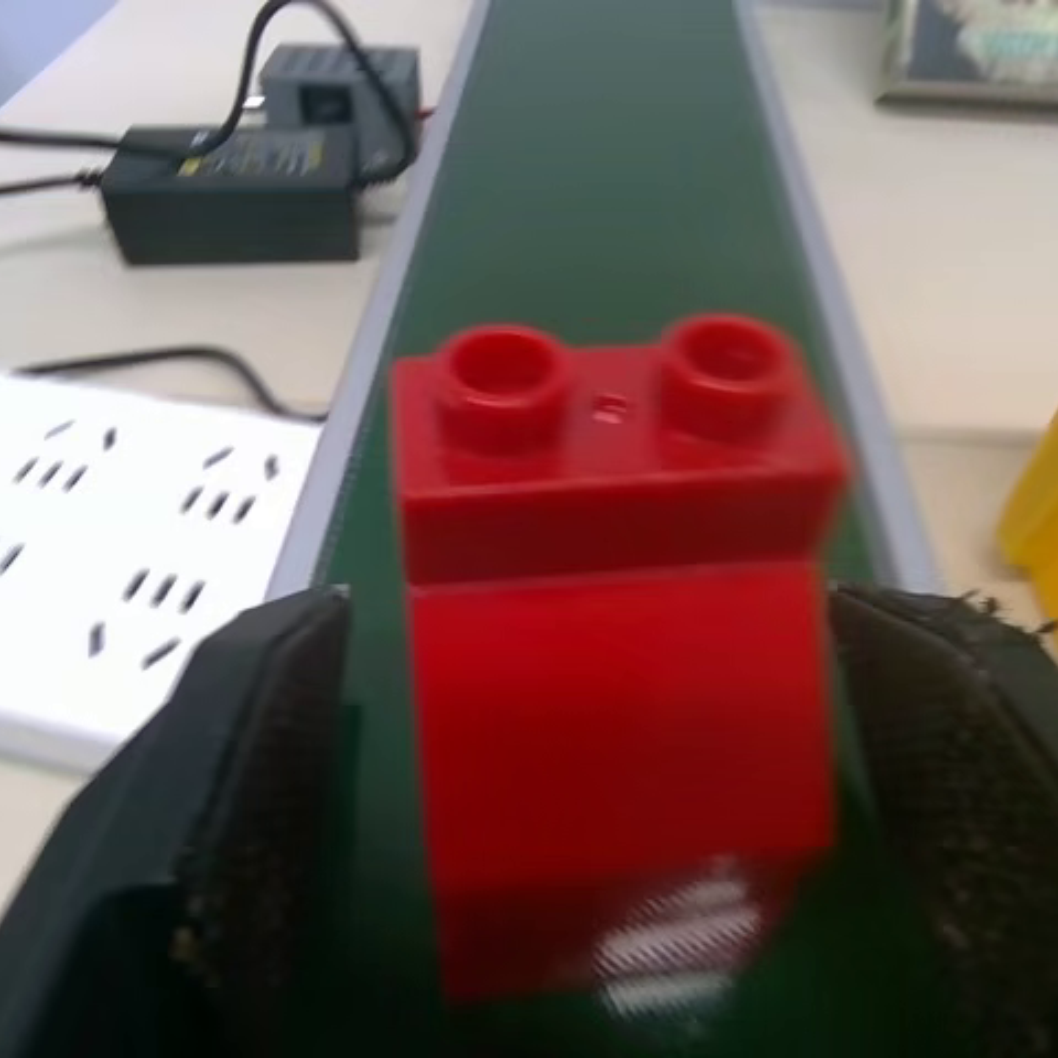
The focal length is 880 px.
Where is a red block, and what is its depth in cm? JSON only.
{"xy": [616, 508], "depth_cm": 7.7}
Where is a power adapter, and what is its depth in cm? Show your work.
Location: (272, 197)
Opposite edges: (102, 195), (355, 195)
Span in pixels = 355 - 102 = 253 px
Real span ≈ 8.7 cm
Depth = focal length · real span / span in pixels = 880 · 8.7 / 253 = 30.3 cm
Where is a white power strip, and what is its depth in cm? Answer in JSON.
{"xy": [18, 589], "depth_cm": 17.8}
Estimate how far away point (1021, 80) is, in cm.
40.0
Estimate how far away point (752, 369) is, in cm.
8.1
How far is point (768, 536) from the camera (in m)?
0.08
